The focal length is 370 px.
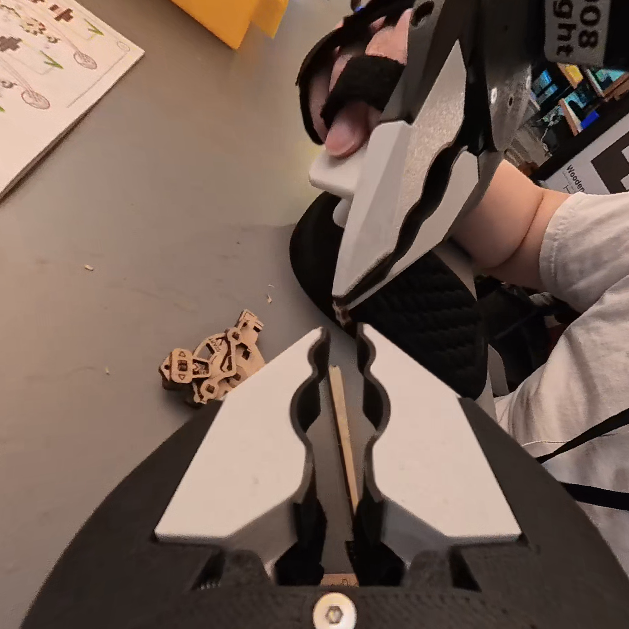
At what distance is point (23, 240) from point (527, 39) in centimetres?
23.3

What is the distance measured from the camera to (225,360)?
0.545 ft

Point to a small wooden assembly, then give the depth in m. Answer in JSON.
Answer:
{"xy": [212, 363], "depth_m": 0.160}

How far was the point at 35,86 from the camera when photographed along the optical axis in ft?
0.650

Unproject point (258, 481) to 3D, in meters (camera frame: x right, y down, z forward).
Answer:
(-0.011, 0.035, 0.071)

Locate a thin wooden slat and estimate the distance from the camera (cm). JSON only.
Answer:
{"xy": [344, 436], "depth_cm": 18.8}

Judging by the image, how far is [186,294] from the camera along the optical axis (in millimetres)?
186

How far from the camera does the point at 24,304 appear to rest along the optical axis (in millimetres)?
147

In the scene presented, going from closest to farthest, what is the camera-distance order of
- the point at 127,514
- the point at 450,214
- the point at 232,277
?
the point at 127,514 → the point at 450,214 → the point at 232,277

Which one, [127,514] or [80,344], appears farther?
[80,344]

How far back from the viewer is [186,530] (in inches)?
2.46

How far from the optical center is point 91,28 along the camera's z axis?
0.786 feet

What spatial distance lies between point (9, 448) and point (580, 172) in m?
0.776

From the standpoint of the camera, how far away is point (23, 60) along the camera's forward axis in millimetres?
202

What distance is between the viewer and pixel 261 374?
105 mm

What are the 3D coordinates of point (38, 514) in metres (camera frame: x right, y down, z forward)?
(-0.087, 0.065, 0.116)

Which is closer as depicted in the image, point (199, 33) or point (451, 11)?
point (451, 11)

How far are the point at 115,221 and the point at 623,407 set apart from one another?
1.172 feet
